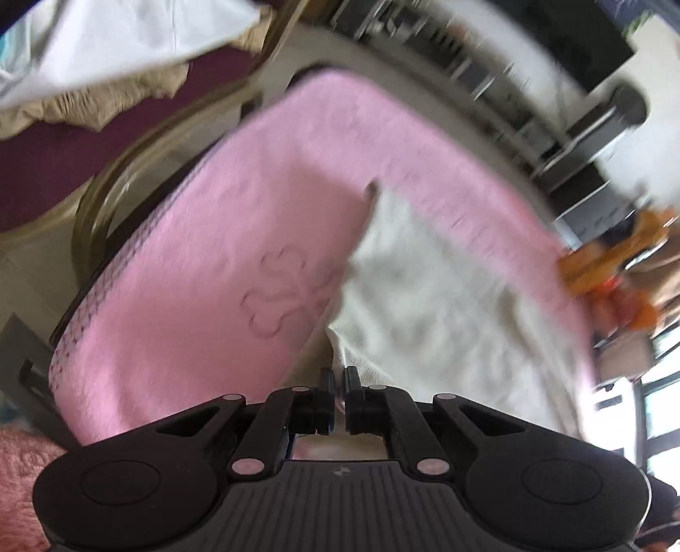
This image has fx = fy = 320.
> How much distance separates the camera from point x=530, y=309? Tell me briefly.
Point x=530, y=309 sits 383 mm from the camera.
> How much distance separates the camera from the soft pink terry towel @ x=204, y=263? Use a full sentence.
The soft pink terry towel @ x=204, y=263 sits 207 mm from the camera.
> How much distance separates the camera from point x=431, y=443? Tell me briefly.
Point x=431, y=443 sits 68 mm from the camera.
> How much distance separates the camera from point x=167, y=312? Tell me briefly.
Point x=167, y=312 sits 181 mm from the camera.
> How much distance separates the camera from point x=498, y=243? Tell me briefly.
Point x=498, y=243 sits 432 mm from the camera.
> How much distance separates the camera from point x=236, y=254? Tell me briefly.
Point x=236, y=254 sits 222 mm from the camera.
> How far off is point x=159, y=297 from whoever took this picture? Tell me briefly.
The depth at point x=159, y=297 is 181 mm.
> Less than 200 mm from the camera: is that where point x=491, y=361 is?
nope
